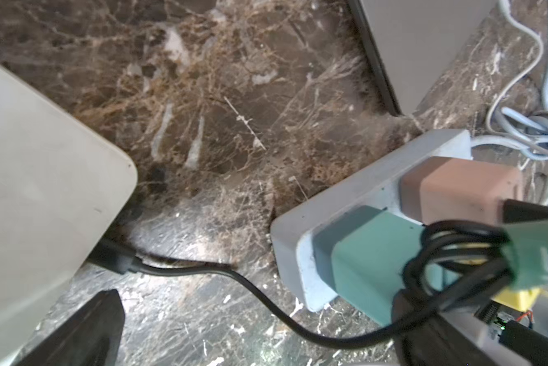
Determine whether the gripper is lined up with the pale grey power strip to a tolerance of 4 cm. Answer in JSON. -> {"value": false}
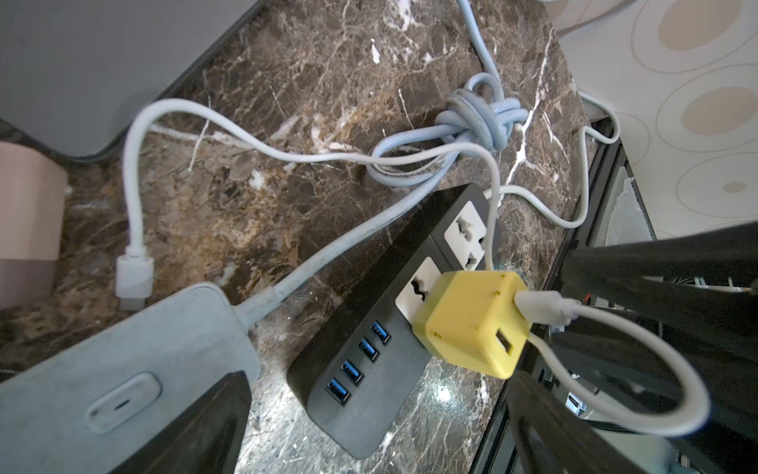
Determine whether the gripper is lined up with the black power strip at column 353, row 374 to a tolerance of 1 cm. Answer in JSON. -> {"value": false}
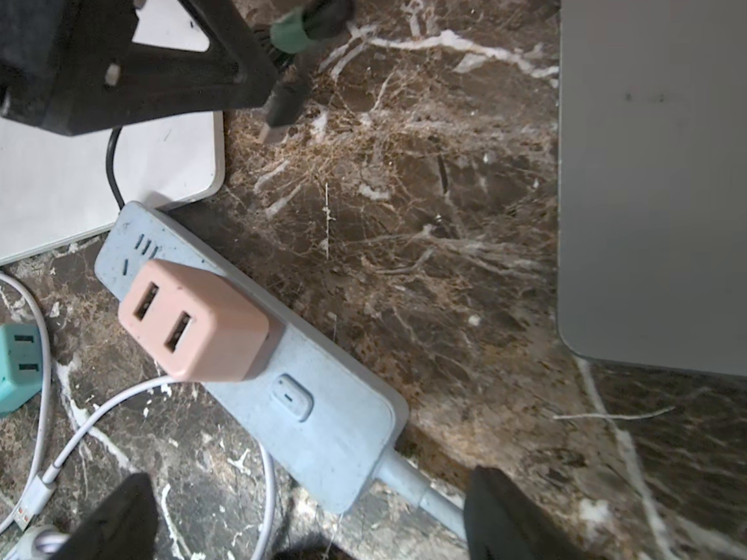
Determine whether the gripper is lined up with the pale grey power strip to a tolerance of 2 cm. Answer in JSON. -> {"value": false}
